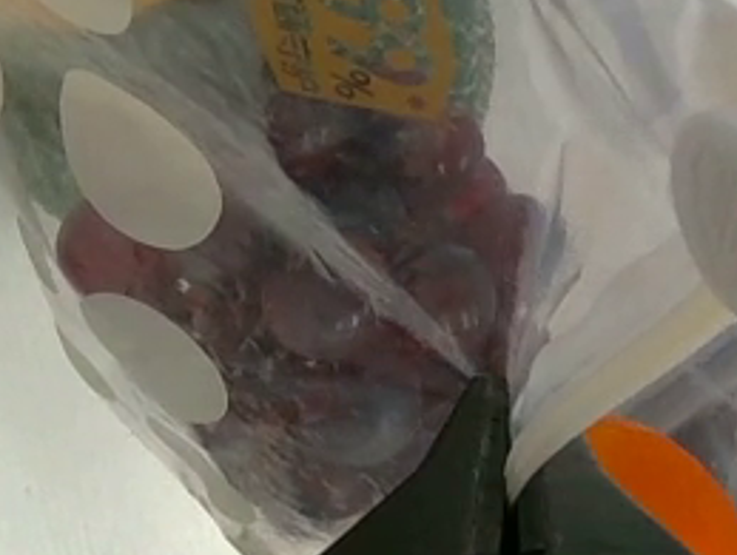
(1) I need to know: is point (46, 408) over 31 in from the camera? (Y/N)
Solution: N
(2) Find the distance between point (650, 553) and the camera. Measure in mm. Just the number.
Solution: 84
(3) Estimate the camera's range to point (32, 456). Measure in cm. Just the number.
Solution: 36
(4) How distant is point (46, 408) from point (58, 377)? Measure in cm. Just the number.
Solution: 1
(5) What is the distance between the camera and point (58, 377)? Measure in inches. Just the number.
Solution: 14
